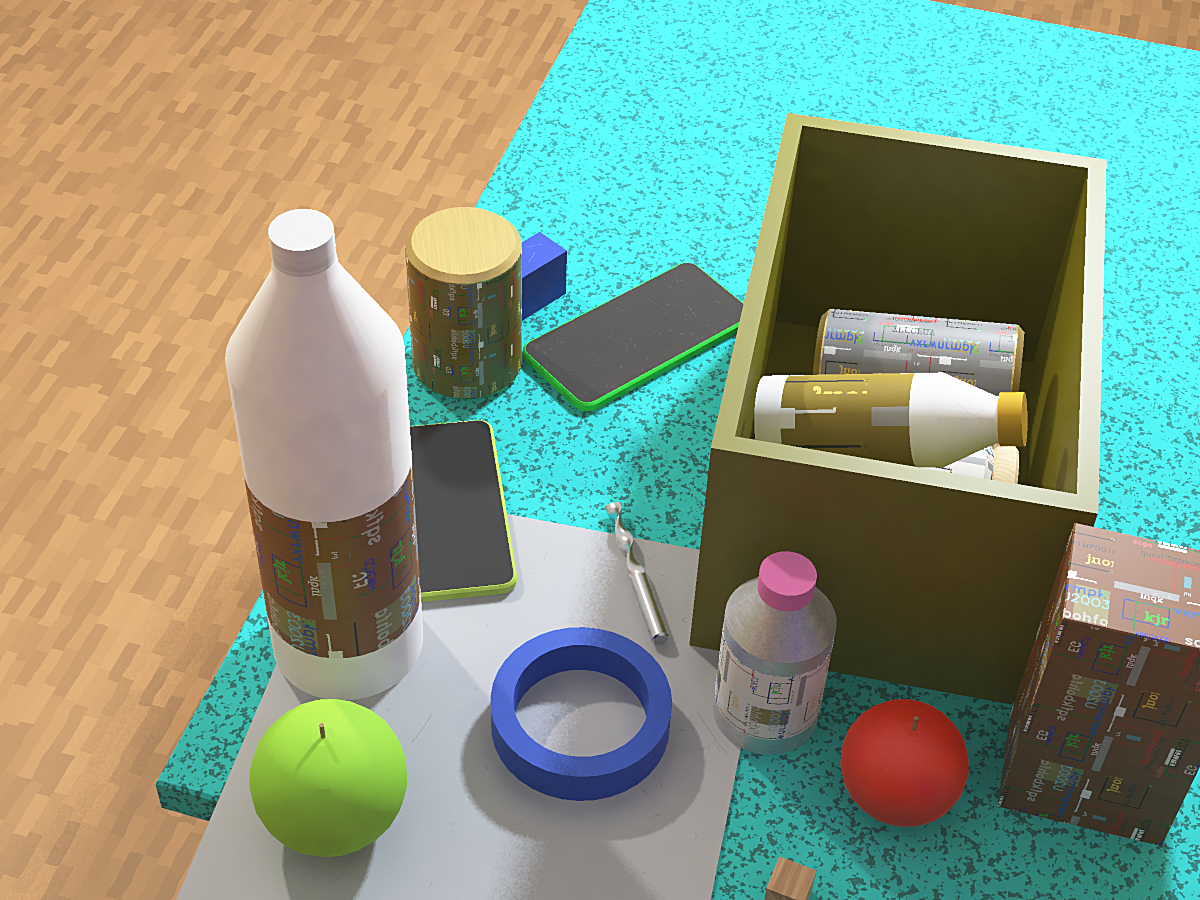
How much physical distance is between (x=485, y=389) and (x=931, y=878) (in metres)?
0.434

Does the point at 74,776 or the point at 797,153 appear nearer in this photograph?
the point at 797,153

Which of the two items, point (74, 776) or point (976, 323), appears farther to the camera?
point (74, 776)

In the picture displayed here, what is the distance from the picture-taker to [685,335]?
1.247 metres

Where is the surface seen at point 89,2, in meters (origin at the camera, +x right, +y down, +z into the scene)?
(-0.825, -0.723, 2.938)

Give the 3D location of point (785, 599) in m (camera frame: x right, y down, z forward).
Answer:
(0.096, 0.078, 0.944)

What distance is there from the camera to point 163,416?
2308 millimetres

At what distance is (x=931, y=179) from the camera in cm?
115.2

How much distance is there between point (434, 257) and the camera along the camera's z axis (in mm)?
1140

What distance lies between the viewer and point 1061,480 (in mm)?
1000

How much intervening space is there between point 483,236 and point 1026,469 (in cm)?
38.0

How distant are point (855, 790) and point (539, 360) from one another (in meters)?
0.393

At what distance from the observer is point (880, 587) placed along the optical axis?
1000 mm

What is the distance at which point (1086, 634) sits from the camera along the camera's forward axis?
88.5cm

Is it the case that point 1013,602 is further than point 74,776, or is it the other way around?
point 74,776

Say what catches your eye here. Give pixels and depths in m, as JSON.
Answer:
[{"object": "can", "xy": [465, 302], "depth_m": 1.141}, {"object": "bottle", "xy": [888, 416], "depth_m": 0.996}]

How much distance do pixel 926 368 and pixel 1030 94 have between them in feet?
1.570

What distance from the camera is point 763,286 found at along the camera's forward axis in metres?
1.037
